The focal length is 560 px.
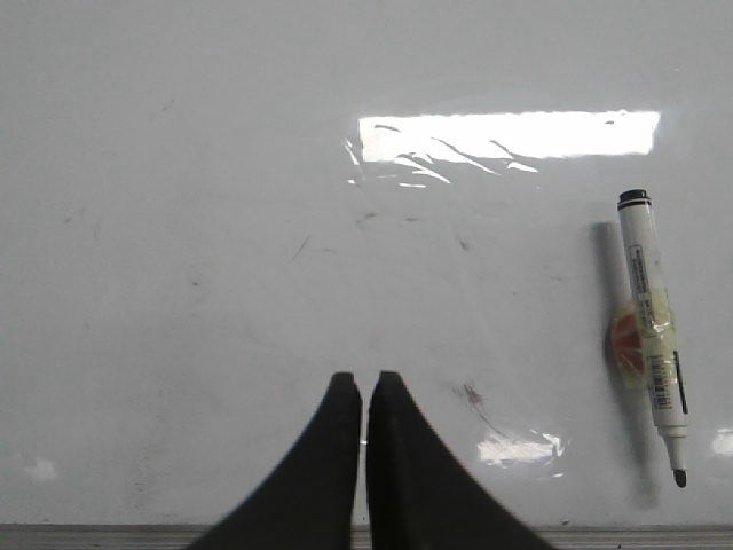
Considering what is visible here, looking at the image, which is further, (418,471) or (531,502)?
(531,502)

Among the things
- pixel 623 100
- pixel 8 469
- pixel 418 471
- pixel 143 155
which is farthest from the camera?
pixel 623 100

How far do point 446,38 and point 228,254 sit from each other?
172 mm

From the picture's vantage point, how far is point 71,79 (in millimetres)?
291

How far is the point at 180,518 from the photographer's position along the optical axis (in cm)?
24.2

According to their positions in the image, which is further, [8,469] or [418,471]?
[8,469]

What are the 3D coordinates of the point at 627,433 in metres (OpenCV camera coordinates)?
(0.123, 0.086, 0.270)

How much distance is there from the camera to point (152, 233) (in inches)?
10.67

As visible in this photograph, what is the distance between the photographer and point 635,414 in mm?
273

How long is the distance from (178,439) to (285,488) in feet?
0.652

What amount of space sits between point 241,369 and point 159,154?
11.5cm

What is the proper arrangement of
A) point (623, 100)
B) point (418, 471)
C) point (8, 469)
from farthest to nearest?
point (623, 100) → point (8, 469) → point (418, 471)

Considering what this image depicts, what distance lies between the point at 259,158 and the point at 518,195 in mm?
135

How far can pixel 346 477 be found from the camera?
2.98 inches

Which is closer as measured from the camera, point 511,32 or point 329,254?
point 329,254

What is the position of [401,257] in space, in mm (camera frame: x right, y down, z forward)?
(17, 2, 281)

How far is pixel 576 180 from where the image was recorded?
0.302m

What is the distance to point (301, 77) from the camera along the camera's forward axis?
11.98 inches

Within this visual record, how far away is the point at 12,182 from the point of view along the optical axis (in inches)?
10.65

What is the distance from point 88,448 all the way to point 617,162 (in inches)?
11.59

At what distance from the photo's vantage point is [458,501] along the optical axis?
2.79 inches

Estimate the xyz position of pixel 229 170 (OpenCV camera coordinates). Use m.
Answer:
(-0.069, -0.041, 0.284)

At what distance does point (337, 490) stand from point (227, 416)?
0.643 feet
